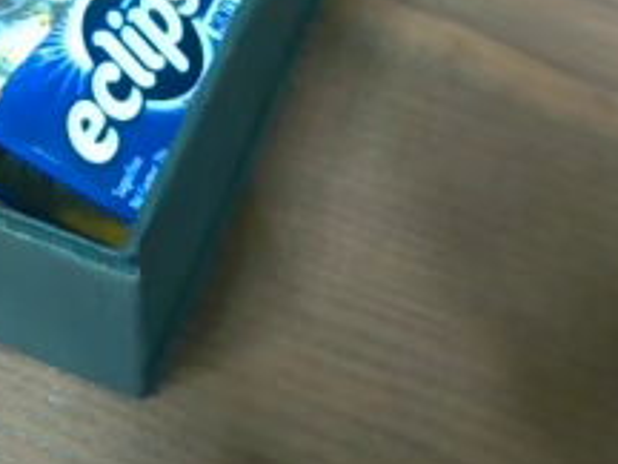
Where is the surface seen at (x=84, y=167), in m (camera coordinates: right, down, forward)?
(-0.041, -0.012, 0.168)

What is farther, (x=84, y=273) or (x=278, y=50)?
(x=278, y=50)

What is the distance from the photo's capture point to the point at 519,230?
249 millimetres

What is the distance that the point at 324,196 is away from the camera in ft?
0.80

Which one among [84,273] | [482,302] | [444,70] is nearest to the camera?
[84,273]

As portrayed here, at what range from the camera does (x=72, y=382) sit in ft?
0.70

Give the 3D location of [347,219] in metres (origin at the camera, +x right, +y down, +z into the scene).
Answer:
(0.010, -0.003, 0.242)

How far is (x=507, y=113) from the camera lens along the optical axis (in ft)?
0.87

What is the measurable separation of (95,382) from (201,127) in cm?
7.6

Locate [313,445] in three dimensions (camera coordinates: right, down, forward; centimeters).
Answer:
(0.1, 4.9, 21.6)

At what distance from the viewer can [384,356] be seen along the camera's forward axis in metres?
0.23

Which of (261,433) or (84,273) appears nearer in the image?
(84,273)

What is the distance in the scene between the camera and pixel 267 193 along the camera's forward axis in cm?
24.1

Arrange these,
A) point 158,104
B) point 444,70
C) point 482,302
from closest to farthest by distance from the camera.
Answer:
1. point 158,104
2. point 482,302
3. point 444,70

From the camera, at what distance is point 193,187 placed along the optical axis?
17.9 centimetres

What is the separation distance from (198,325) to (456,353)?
6.4 centimetres

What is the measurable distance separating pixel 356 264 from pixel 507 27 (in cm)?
9.2

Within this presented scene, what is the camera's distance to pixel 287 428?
0.22 meters

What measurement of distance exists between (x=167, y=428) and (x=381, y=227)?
2.97 inches

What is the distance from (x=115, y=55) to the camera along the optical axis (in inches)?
7.04

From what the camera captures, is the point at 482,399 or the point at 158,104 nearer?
the point at 158,104

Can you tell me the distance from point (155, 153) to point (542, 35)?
14.8 cm

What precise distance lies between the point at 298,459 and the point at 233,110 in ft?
0.27
